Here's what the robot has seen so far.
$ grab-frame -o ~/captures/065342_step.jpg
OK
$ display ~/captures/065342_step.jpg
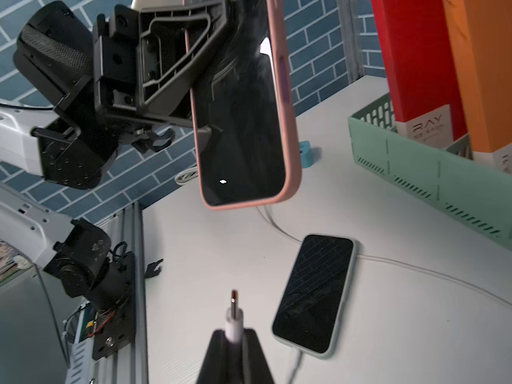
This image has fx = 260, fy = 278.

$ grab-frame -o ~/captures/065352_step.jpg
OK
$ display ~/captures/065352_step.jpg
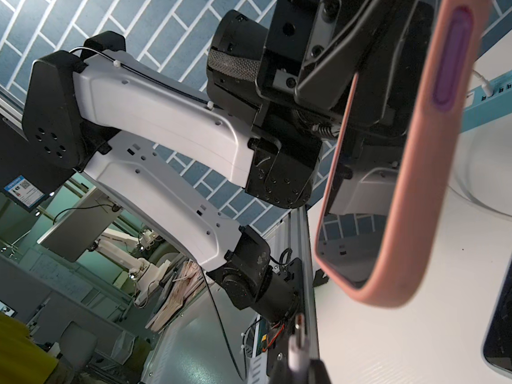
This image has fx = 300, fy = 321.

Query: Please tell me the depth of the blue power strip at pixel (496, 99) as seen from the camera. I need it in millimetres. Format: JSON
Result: {"result_mm": 364}
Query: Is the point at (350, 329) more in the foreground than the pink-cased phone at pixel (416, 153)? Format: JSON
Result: {"result": false}
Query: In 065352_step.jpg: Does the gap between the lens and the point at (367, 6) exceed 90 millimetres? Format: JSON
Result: {"result": true}
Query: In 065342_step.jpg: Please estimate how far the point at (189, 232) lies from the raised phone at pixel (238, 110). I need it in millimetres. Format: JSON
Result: {"result_mm": 411}
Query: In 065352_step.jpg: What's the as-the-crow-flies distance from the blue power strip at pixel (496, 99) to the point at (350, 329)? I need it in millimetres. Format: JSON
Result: {"result_mm": 334}
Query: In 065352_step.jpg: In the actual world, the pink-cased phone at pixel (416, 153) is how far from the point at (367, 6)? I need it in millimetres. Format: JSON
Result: {"result_mm": 86}
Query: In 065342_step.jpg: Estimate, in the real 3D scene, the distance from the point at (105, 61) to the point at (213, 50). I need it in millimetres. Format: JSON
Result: {"result_mm": 90}
